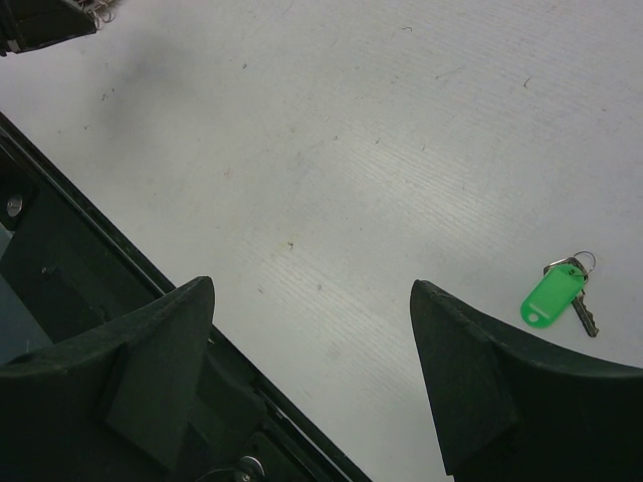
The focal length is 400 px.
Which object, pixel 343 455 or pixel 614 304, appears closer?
pixel 614 304

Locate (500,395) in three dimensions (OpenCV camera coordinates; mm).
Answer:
(36, 31, 78)

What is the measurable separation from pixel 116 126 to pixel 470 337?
48.2 centimetres

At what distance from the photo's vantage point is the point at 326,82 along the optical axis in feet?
1.165

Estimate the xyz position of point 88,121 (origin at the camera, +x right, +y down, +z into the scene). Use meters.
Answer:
(-0.281, -0.145, 0.478)

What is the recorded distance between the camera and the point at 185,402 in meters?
0.119

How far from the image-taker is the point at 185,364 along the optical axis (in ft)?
0.387

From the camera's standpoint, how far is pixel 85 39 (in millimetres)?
498

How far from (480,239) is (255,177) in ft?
0.674

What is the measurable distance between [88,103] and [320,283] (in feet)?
1.247

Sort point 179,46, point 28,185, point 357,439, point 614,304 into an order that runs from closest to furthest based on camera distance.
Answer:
point 614,304 < point 357,439 < point 179,46 < point 28,185

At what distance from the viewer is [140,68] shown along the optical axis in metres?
0.452

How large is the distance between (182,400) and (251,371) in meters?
0.249

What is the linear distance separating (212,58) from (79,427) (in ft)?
1.366

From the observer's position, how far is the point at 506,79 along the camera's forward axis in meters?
0.295

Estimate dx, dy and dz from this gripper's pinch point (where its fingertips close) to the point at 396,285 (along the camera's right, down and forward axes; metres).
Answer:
(0.063, 0.017, 0.160)

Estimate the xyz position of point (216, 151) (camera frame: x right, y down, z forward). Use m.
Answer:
(-0.103, -0.088, 0.395)

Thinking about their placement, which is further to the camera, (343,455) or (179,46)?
(179,46)

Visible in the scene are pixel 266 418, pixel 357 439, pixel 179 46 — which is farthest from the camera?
pixel 179 46

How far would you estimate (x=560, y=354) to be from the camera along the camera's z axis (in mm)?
78

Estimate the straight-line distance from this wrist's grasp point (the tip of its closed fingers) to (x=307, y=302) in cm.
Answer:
19.1

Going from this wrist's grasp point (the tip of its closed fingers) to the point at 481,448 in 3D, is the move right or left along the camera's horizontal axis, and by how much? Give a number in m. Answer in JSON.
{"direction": "right", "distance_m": 0.039}

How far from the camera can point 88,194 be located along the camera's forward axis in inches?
18.22

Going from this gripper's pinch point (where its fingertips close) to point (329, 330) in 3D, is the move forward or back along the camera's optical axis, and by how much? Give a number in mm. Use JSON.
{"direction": "forward", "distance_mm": 177}

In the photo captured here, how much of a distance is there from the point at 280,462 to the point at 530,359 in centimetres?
29.9

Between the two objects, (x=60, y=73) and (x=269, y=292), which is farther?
(x=60, y=73)

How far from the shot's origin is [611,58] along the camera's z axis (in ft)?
0.885
